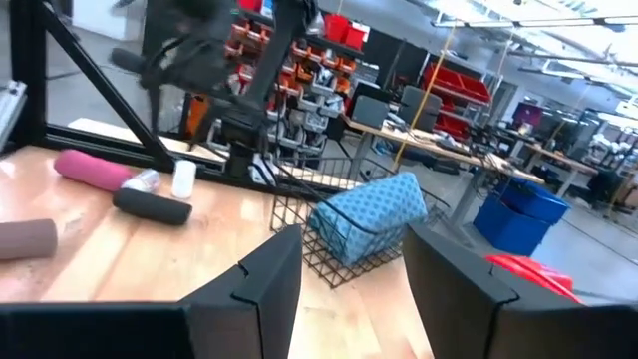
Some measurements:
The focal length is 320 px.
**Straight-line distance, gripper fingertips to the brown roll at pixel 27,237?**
About 16.2in from the brown roll at pixel 27,237.

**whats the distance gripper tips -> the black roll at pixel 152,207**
I'd put it at 17.6in.

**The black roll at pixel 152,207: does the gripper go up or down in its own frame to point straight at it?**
The gripper should go down.

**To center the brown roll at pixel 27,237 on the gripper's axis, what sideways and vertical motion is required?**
It's 13.1in to the left and 4.9in down.

